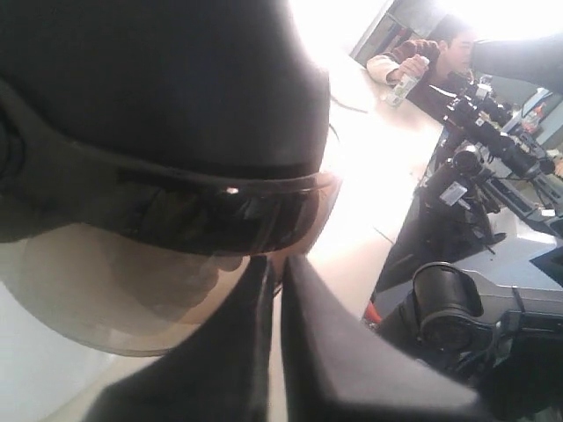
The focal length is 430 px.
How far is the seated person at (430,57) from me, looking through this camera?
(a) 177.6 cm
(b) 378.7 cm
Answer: (a) 177.6 cm
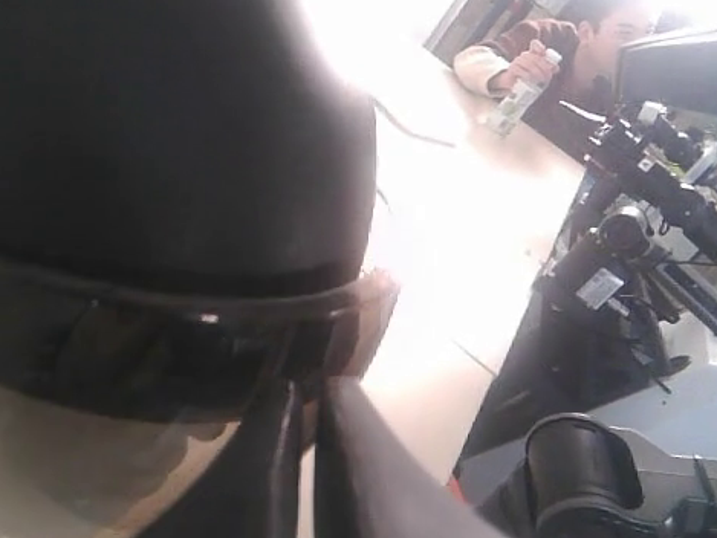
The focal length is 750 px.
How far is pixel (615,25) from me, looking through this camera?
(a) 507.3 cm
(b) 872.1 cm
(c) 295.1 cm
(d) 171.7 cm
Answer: (d) 171.7 cm
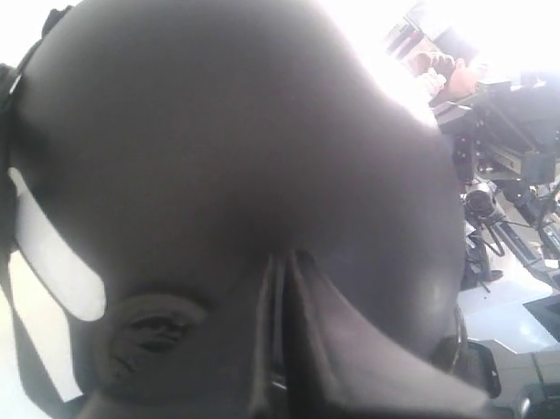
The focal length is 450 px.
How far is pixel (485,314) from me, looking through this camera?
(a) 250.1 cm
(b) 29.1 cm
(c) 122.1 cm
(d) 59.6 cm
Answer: (c) 122.1 cm
